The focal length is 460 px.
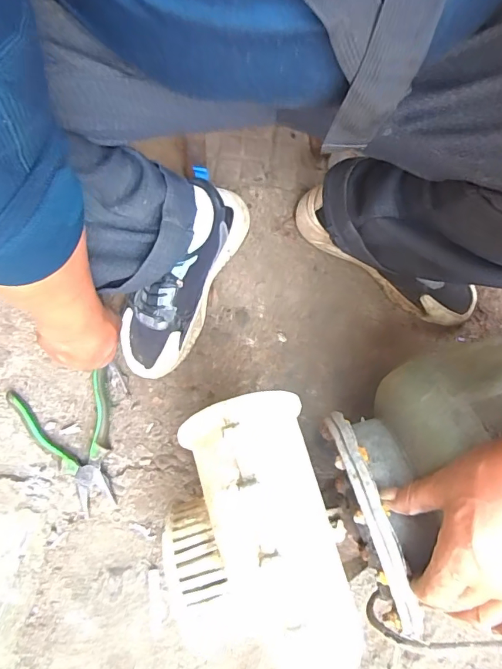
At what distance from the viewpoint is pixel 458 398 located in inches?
15.32

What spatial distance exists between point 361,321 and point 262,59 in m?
0.43

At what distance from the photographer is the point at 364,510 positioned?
381mm

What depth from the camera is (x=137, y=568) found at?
1.875 ft

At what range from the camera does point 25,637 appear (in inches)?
21.81

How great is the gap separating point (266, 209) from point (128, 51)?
397 mm

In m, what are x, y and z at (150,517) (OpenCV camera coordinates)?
(-0.128, 0.231, 0.586)

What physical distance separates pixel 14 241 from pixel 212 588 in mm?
334

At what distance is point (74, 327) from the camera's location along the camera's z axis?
444mm

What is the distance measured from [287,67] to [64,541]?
1.903ft

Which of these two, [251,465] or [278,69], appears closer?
[278,69]

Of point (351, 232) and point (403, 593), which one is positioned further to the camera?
point (351, 232)

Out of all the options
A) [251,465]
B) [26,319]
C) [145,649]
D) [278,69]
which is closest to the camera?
[278,69]

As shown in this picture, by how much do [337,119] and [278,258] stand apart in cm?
37.0

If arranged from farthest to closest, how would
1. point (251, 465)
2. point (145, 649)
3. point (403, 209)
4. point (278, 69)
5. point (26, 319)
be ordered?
point (26, 319), point (145, 649), point (403, 209), point (251, 465), point (278, 69)

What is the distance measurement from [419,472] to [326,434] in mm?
101

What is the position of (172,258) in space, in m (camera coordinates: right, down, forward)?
(-0.086, -0.084, 0.505)

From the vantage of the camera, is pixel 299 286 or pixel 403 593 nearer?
pixel 403 593

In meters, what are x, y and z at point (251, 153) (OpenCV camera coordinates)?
(0.000, -0.281, 0.711)

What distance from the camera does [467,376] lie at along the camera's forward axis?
1.357ft

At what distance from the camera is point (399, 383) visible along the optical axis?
455 millimetres

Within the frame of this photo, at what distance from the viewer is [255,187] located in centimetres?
69.3

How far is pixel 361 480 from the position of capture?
0.39 meters
